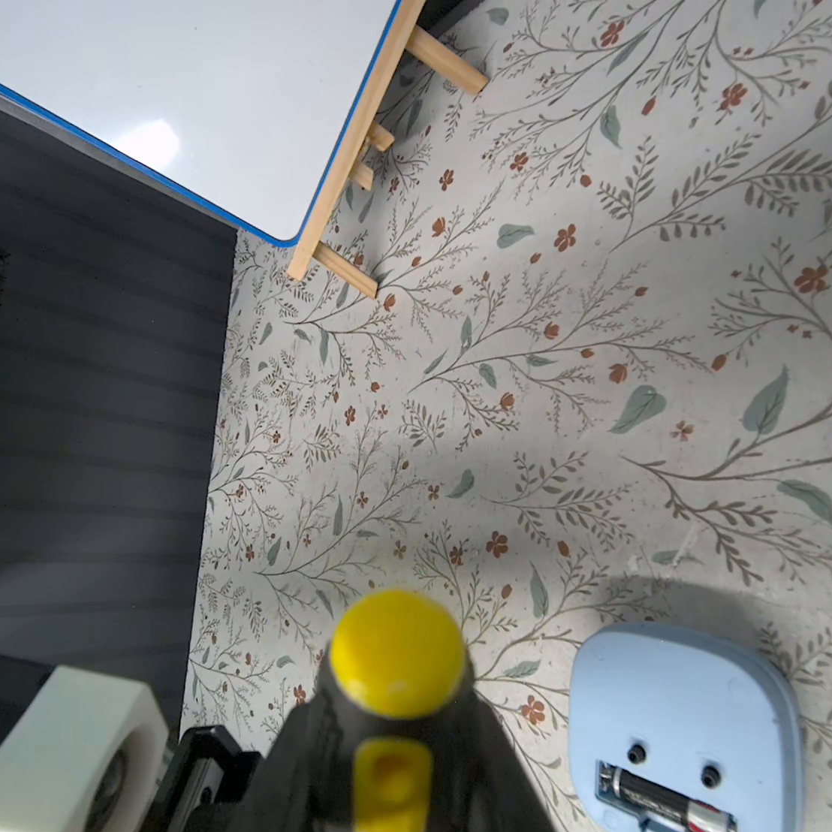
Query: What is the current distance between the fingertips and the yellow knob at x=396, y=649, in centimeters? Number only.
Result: 3.6
